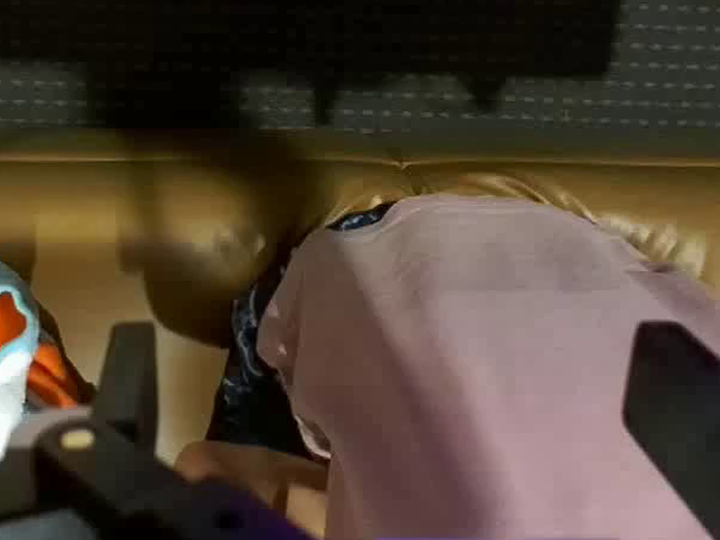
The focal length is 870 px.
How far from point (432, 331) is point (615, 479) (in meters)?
0.162

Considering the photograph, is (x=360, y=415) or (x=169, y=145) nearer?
(x=360, y=415)

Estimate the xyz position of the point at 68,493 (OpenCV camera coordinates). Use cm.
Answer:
(-3.6, 2.8, 10.4)

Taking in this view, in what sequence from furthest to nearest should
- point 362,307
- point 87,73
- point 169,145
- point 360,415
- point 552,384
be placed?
point 87,73, point 169,145, point 362,307, point 360,415, point 552,384

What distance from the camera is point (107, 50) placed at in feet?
3.723

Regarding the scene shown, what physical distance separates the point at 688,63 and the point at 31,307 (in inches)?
40.35

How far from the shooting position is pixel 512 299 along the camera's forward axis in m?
0.595

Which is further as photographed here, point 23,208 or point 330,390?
point 23,208

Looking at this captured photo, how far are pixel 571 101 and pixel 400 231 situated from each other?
2.185 ft

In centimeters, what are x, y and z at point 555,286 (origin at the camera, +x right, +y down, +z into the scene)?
(13.1, 1.1, 62.2)

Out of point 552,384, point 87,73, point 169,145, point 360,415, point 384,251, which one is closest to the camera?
point 552,384

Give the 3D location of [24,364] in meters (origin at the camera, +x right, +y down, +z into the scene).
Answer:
(-0.259, 0.073, 0.646)

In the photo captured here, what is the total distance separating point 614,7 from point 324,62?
0.405 m

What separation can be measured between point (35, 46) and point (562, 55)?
723mm

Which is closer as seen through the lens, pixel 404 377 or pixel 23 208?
pixel 404 377

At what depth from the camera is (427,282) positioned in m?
0.622

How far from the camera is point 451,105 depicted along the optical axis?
4.125 ft

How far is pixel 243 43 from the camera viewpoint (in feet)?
3.833

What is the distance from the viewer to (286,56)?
1186 mm

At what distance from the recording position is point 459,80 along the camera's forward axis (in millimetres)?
1249

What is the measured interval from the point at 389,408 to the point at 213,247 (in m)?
0.295

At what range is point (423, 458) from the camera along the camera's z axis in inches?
19.21

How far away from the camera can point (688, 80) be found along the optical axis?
4.317ft
